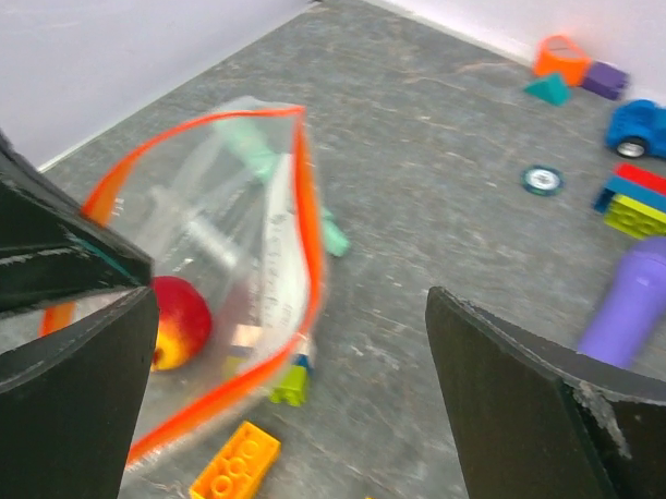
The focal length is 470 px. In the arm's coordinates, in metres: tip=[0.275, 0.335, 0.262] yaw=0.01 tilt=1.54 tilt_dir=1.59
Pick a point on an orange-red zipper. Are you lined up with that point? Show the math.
Orange-red zipper: pixel (306, 224)
Spot straight below the gripper: (342, 469)
Offset right in the image ≈ 0.000 m
Offset up in the image ≈ 0.067 m
Image right, in the arm's axes = (cos(yaw), sin(yaw)) = (cos(0.01), sin(0.01)) = (1.000, 0.010)
Image up, in the arm's axes = (-sin(yaw), cos(yaw)) = (-0.010, 1.000)
Move = offset right · image right + offset up · image up = 0.000 · (1.000, 0.010) + 0.067 · (-0.010, 1.000) = (-0.001, 0.067) m
Goal = tip + move = (0.275, 0.335) + (-0.001, 0.067) = (0.274, 0.402) m
Distance to move = √((-0.001)² + 0.067²) = 0.067 m
Lined up (within 0.02 m)? 0.067 ≥ 0.02, so no
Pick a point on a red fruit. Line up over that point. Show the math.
Red fruit: pixel (180, 319)
Spot straight below the gripper: (342, 469)
Offset right in the image ≈ -0.114 m
Offset up in the image ≈ 0.094 m
Image right, in the arm's axes = (cos(yaw), sin(yaw)) = (cos(0.01), sin(0.01)) = (1.000, 0.010)
Image up, in the arm's axes = (-sin(yaw), cos(yaw)) = (-0.010, 1.000)
Move = offset right · image right + offset up · image up = -0.114 · (1.000, 0.010) + 0.094 · (-0.010, 1.000) = (-0.115, 0.093) m
Goal = tip + move = (0.275, 0.335) + (-0.115, 0.093) = (0.160, 0.428) m
Distance to move = √((-0.115)² + 0.093²) = 0.148 m
Lined up before moving (within 0.02 m)? 0.148 ≥ 0.02, so no
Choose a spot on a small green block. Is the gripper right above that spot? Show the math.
Small green block: pixel (292, 384)
Spot straight below the gripper: (342, 469)
Offset right in the image ≈ -0.032 m
Offset up in the image ≈ 0.055 m
Image right, in the arm's axes = (cos(yaw), sin(yaw)) = (cos(0.01), sin(0.01)) = (1.000, 0.010)
Image up, in the arm's axes = (-sin(yaw), cos(yaw)) = (-0.010, 1.000)
Move = offset right · image right + offset up · image up = -0.032 · (1.000, 0.010) + 0.055 · (-0.010, 1.000) = (-0.033, 0.055) m
Goal = tip + move = (0.275, 0.335) + (-0.033, 0.055) = (0.242, 0.390) m
Distance to move = √((-0.033)² + 0.055²) = 0.064 m
Lined up (within 0.02 m)? 0.064 ≥ 0.02, so no
